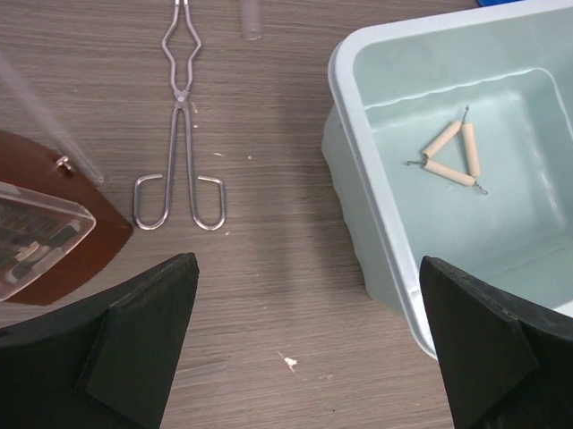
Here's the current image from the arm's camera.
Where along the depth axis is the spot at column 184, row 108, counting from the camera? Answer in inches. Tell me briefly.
The camera is 14.0 inches from the spot at column 184, row 108.
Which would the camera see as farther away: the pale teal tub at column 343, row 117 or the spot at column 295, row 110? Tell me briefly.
My answer is the spot at column 295, row 110.
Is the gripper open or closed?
It is open.
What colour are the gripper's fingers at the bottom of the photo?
The gripper's fingers are black.
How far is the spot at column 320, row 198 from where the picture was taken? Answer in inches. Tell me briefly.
That's 14.4 inches.
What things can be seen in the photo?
metal tongs, a tub, three small cylinders with wire ends, a brown object with a clear part, a table, gripper fingers
